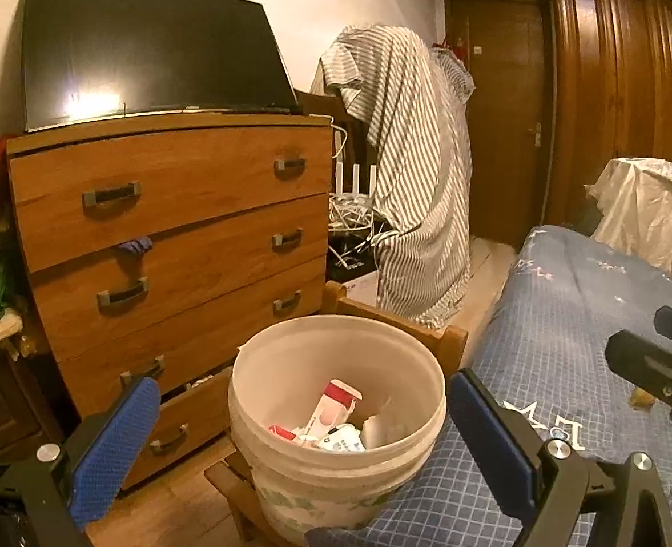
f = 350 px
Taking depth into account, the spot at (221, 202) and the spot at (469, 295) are 1.49 m apart.
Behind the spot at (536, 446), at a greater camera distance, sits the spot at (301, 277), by 0.89 m.
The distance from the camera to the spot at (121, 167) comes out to 0.48 m.
